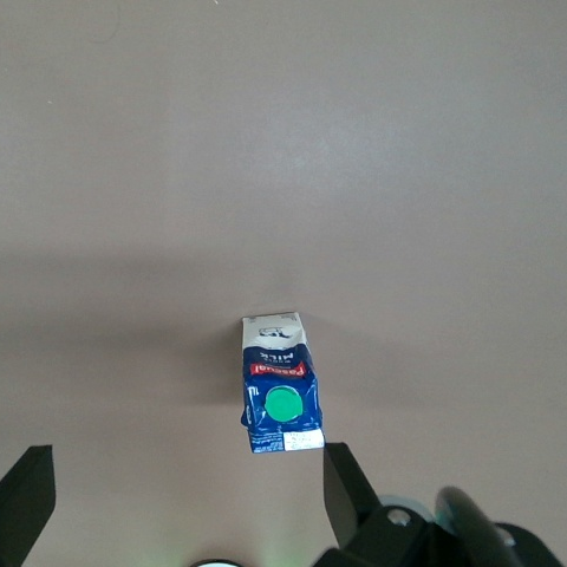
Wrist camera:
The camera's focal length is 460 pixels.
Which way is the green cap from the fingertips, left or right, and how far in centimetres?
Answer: right: 7.2
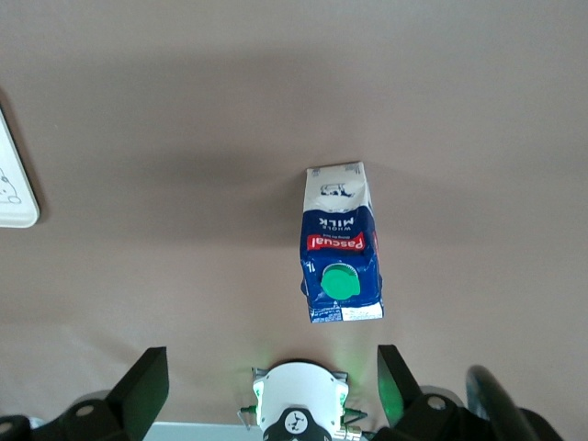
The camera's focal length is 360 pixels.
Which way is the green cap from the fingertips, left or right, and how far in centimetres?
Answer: right: 5.1
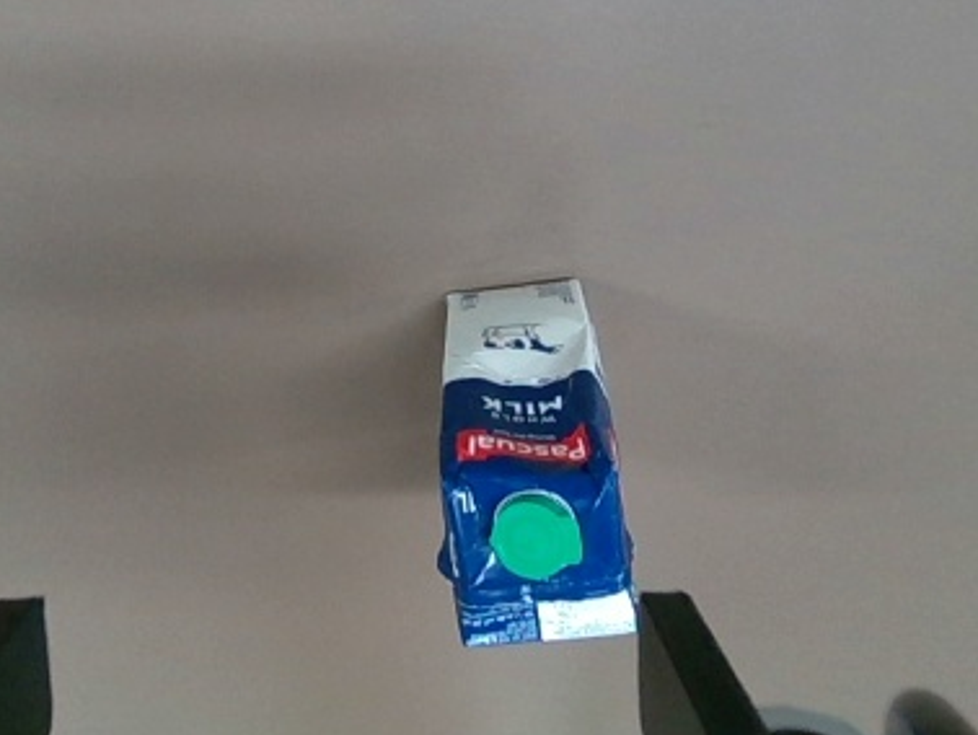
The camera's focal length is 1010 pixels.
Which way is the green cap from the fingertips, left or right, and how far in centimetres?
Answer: right: 6.0
